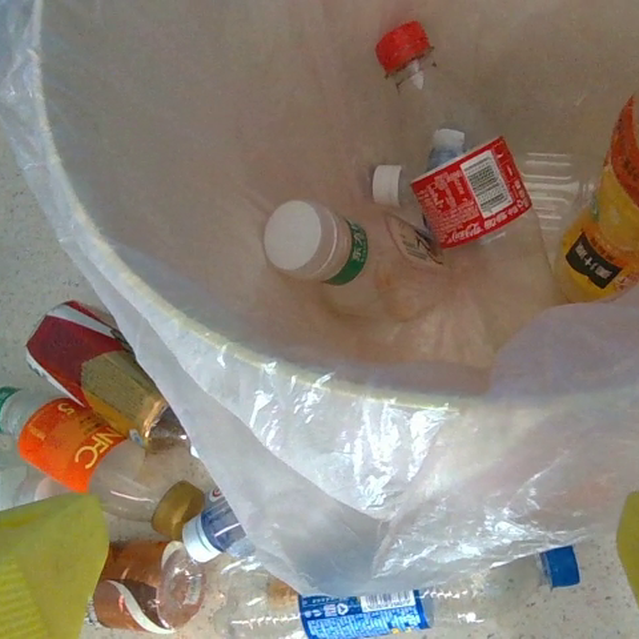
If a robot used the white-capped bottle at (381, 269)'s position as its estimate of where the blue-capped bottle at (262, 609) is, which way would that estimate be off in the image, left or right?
right

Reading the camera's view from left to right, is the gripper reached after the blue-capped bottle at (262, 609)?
yes

